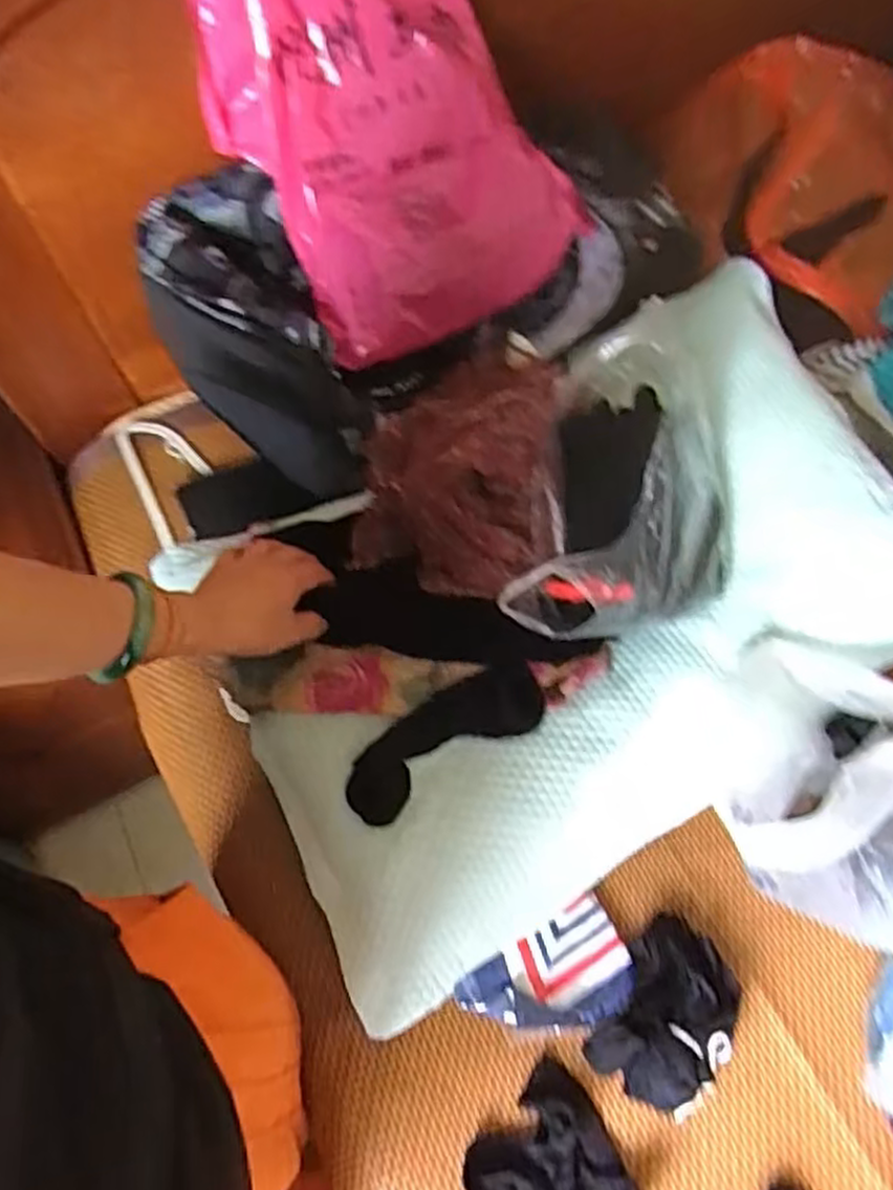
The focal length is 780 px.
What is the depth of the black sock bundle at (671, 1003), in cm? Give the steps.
Opposite edges: (709, 939), (633, 1100)
Physical size ≈ 15.4 cm
Size in the image = sqrt((709 - 633)^2 + (1100 - 939)^2) = 178 px
Depth = focal length * physical size / size in the image = 780 * 15.4 / 178 = 67.5 cm
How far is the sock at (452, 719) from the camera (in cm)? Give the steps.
Opposite edges: (346, 802), (536, 678)
Physical size ≈ 18.5 cm
Size in the image = sqrt((536 - 346)^2 + (802 - 678)^2) = 227 px
Depth = focal length * physical size / size in the image = 780 * 18.5 / 227 = 63.6 cm
